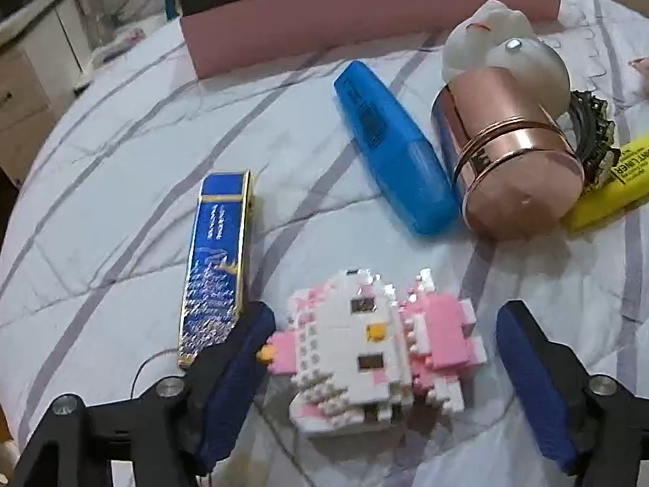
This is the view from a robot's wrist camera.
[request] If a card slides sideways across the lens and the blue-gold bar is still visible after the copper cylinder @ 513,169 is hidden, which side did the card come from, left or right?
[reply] right
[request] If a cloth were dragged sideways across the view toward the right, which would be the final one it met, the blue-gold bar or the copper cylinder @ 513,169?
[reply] the copper cylinder
